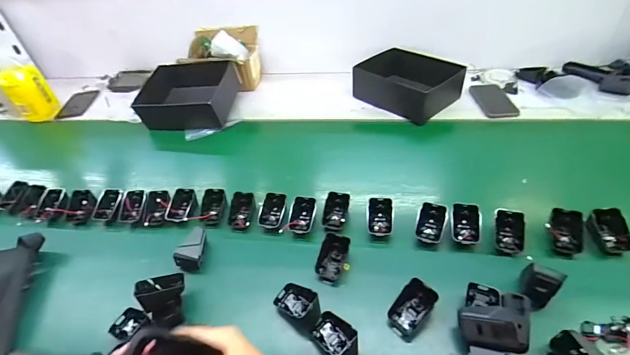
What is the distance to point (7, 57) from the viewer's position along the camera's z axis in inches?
46.12

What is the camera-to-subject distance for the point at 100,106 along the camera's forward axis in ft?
3.57

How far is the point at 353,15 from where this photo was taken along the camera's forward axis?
148.8 centimetres

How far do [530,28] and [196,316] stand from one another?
1.22 meters

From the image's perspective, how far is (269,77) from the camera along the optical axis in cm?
114.1

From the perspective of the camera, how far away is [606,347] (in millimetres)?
411

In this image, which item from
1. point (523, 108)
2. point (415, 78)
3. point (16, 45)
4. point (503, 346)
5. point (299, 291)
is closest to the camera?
point (503, 346)

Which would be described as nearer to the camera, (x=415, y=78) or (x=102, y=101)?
(x=415, y=78)

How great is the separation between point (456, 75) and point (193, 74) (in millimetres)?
744

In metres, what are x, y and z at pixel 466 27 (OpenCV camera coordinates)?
(0.547, -0.539, 1.207)

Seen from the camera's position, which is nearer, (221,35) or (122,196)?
(122,196)

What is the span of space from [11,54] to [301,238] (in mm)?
1305

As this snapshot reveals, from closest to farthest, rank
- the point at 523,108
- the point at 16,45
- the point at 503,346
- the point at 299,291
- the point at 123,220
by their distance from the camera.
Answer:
the point at 503,346, the point at 299,291, the point at 123,220, the point at 523,108, the point at 16,45

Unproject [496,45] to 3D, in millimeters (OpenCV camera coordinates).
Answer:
(615, -447, 1136)

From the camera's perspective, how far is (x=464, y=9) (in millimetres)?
1191

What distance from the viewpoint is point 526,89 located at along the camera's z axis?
34.62 inches

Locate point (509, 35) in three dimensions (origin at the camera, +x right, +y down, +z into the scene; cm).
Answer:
(63.7, -46.3, 109.5)

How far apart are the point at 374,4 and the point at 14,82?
1.30m

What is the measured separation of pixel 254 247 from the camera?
62.3 cm

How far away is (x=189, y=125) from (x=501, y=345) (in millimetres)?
910

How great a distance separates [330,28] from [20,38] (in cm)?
119.7

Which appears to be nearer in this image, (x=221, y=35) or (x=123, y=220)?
(x=123, y=220)

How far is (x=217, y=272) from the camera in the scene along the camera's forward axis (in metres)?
0.60
